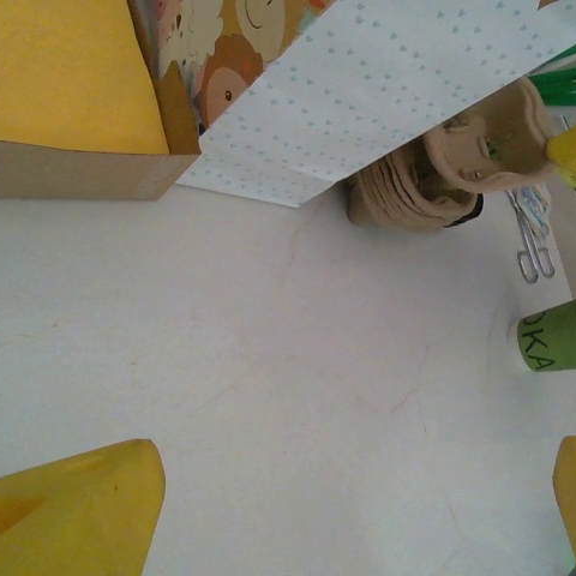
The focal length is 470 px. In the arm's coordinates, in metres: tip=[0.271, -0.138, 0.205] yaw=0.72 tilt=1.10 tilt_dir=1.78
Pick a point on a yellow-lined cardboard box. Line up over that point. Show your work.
Yellow-lined cardboard box: at (51, 73)
Where the gripper would land: (73, 491)
Error right in the image ≈ -0.064 m
Error up in the image ≈ 0.200 m
Image right, in the arm's axes = (cos(yaw), sin(yaw)) = (cos(0.72), sin(0.72)) = (0.752, 0.659)
Image up, in the arm's axes = (-sin(yaw), cos(yaw)) = (-0.659, 0.752)
Move = error right * image right + error up * image up = -0.064 * (0.752, 0.659) + 0.200 * (-0.659, 0.752) = (-0.180, 0.108) m
New position = tip + move = (0.271, -0.138) + (-0.180, 0.108) = (0.091, -0.030) m
Length of the move = sqrt((-0.180)^2 + 0.108^2) = 0.210 m
Lined up to begin with (within 0.02 m)? 0.210 >= 0.02, so no
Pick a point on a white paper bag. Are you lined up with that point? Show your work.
White paper bag: at (387, 85)
Where the gripper would land: (73, 491)
Error right in the image ≈ 0.065 m
Error up in the image ≈ 0.191 m
Image right, in the arm's axes = (cos(yaw), sin(yaw)) = (cos(0.72), sin(0.72)) = (0.752, 0.659)
Image up, in the arm's axes = (-sin(yaw), cos(yaw)) = (-0.659, 0.752)
Move = error right * image right + error up * image up = 0.065 * (0.752, 0.659) + 0.191 * (-0.659, 0.752) = (-0.077, 0.186) m
New position = tip + move = (0.271, -0.138) + (-0.077, 0.186) = (0.194, 0.048) m
Length of the move = sqrt((-0.077)^2 + 0.186^2) = 0.201 m
Lined up (within 0.02 m)? 0.201 >= 0.02, so no
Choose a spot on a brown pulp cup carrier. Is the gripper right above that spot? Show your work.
Brown pulp cup carrier: at (449, 178)
Where the gripper would land: (73, 491)
Error right in the image ≈ 0.164 m
Error up in the image ≈ 0.202 m
Image right, in the arm's axes = (cos(yaw), sin(yaw)) = (cos(0.72), sin(0.72)) = (0.752, 0.659)
Image up, in the arm's axes = (-sin(yaw), cos(yaw)) = (-0.659, 0.752)
Move = error right * image right + error up * image up = 0.164 * (0.752, 0.659) + 0.202 * (-0.659, 0.752) = (-0.010, 0.260) m
New position = tip + move = (0.271, -0.138) + (-0.010, 0.260) = (0.261, 0.122) m
Length of the move = sqrt((-0.010)^2 + 0.260^2) = 0.260 m
Lined up (within 0.02 m)? 0.260 >= 0.02, so no
